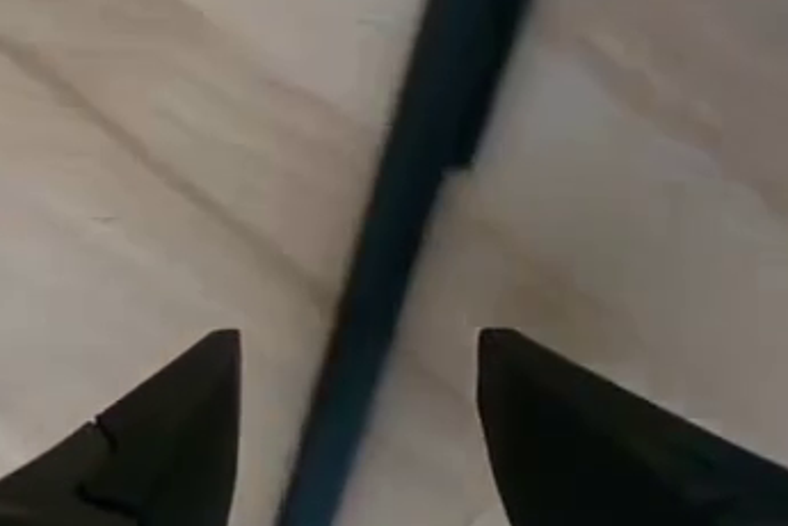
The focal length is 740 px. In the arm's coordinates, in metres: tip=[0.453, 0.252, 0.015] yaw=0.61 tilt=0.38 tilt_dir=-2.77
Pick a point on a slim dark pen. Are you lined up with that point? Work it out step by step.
Slim dark pen: at (409, 179)
Where the gripper would land: (371, 336)
Offset right in the picture ≈ 0.004 m
Offset up in the picture ≈ 0.025 m
Picture right, in the arm's axes = (cos(yaw), sin(yaw)) = (cos(0.61), sin(0.61)) = (0.820, 0.573)
Picture up, in the arm's axes = (-sin(yaw), cos(yaw)) = (-0.573, 0.820)
Move = offset right × picture right + offset up × picture up = 0.004 × (0.820, 0.573) + 0.025 × (-0.573, 0.820) = (-0.011, 0.023) m
Goal = tip + move = (0.453, 0.252) + (-0.011, 0.023) = (0.442, 0.275) m
Distance to move = √((-0.011)² + 0.023²) = 0.025 m
Lined up (within 0.02 m)? 0.025 ≥ 0.02, so no
